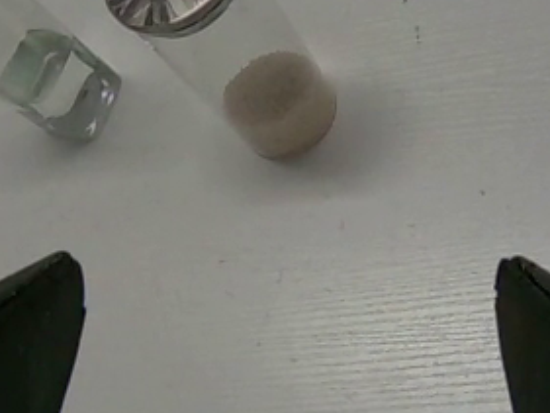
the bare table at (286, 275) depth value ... 44.4 centimeters
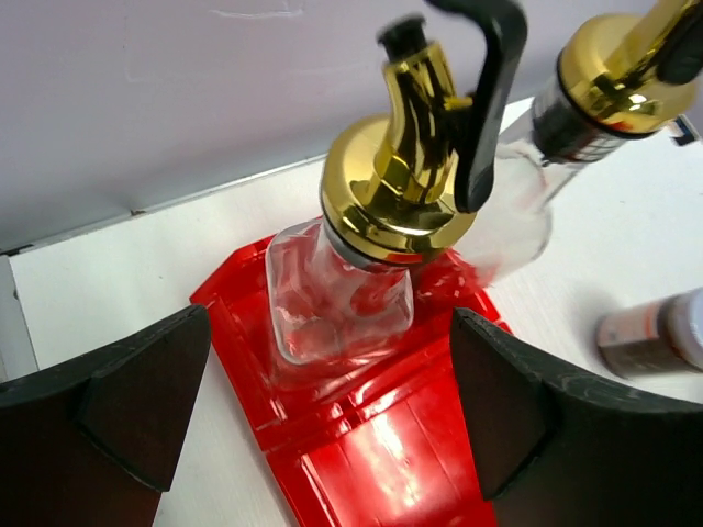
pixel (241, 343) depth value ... 28.9 centimeters
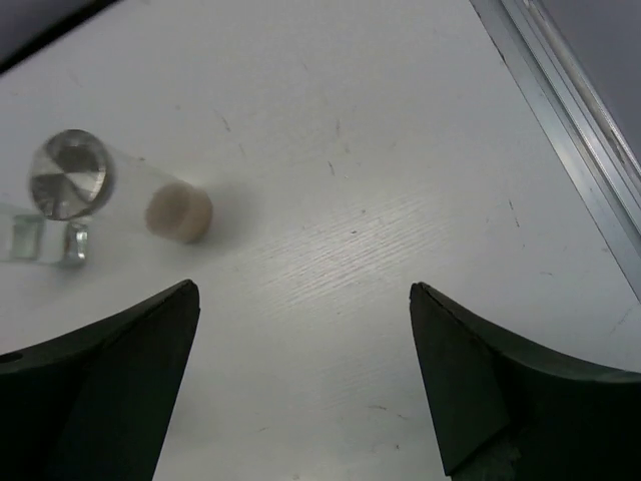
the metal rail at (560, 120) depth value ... 34.6 centimeters
